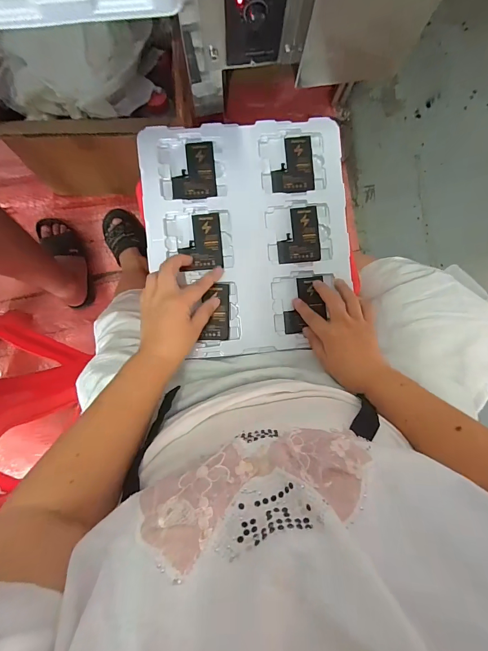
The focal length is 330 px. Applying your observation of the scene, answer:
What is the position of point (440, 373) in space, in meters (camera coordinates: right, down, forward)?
(0.252, 0.062, 0.408)

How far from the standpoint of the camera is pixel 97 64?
610 millimetres

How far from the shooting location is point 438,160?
3.282 feet

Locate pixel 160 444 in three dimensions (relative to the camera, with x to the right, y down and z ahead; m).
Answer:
(-0.079, 0.115, 0.315)

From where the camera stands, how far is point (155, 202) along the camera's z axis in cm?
45.4

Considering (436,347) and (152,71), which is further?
(152,71)

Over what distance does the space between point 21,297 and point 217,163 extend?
0.767 m

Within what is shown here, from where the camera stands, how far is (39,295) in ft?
3.119

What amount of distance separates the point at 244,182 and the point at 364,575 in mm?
446

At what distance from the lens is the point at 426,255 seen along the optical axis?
0.986m

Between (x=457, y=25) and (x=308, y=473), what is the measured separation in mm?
1385

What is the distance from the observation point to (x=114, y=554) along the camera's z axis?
0.532 ft

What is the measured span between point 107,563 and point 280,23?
469 millimetres

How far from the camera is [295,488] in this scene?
0.594 feet

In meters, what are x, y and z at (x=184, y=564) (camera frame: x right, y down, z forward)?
(-0.027, 0.112, 0.152)

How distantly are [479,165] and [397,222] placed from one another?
32.6cm

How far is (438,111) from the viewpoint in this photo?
3.253ft

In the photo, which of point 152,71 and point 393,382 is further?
point 152,71

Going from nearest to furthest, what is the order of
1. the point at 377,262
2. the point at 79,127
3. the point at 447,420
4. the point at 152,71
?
the point at 447,420 < the point at 377,262 < the point at 79,127 < the point at 152,71

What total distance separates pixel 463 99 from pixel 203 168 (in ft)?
3.350

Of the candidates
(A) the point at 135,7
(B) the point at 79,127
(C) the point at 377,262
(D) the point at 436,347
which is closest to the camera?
(A) the point at 135,7

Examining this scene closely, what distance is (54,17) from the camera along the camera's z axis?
0.207 metres

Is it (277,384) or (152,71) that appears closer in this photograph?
(277,384)
